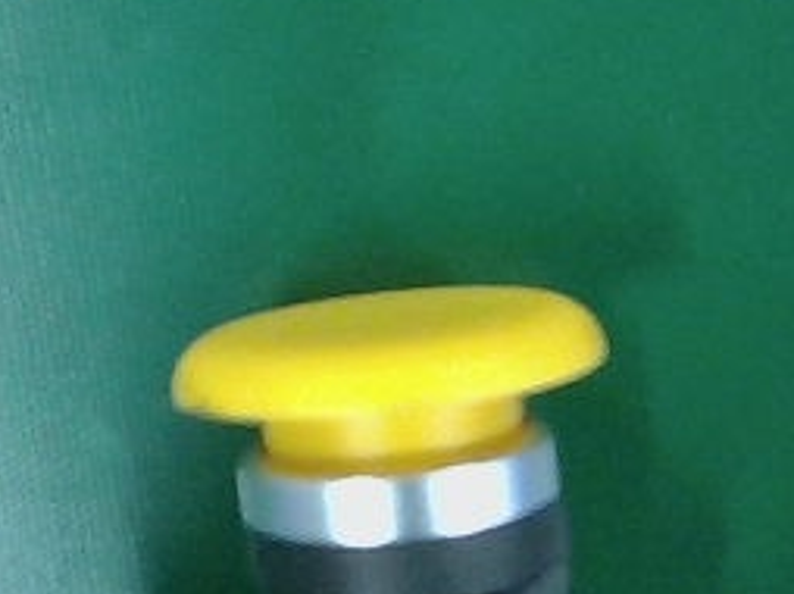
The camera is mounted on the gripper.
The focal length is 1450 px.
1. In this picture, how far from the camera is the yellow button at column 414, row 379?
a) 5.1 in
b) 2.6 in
a
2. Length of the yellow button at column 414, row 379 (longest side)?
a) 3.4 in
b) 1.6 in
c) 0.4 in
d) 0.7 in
b
